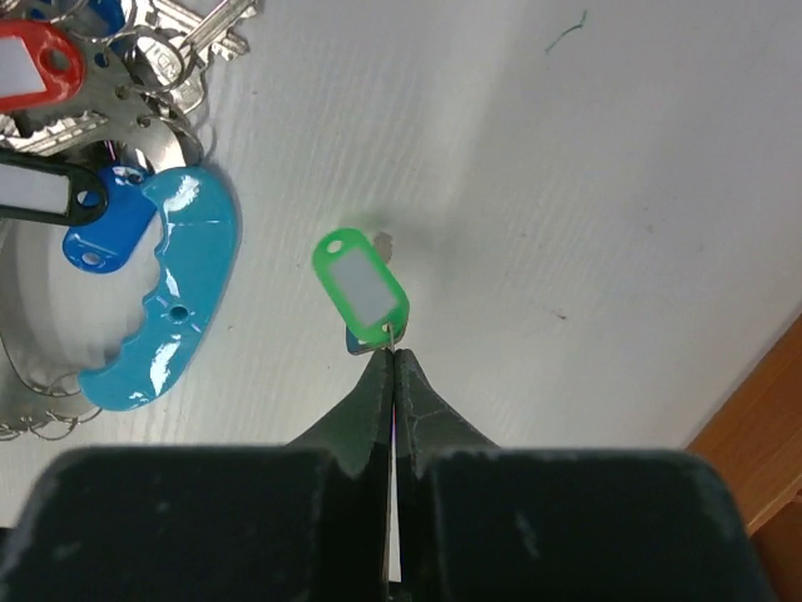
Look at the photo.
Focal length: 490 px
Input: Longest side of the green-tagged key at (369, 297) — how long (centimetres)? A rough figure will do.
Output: It comes to about 4 centimeters.
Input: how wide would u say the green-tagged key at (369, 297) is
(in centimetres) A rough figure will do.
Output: It measures about 2 centimeters.
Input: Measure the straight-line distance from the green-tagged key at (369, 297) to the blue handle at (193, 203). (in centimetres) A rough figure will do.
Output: That's roughly 8 centimeters.
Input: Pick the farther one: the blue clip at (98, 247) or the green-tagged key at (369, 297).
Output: The blue clip is deeper.
